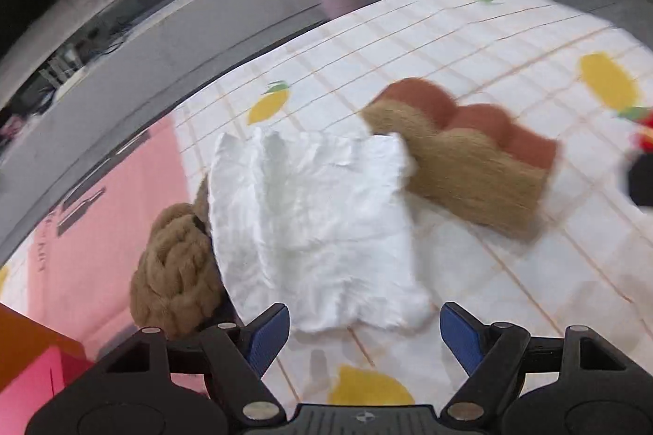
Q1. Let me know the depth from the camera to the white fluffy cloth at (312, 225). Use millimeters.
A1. 190 millimeters

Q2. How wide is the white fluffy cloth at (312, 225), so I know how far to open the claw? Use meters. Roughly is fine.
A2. 0.11 meters

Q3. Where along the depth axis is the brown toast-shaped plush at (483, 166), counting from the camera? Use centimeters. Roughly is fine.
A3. 17 centimeters

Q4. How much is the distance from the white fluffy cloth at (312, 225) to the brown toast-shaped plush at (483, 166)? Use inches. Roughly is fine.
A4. 4 inches

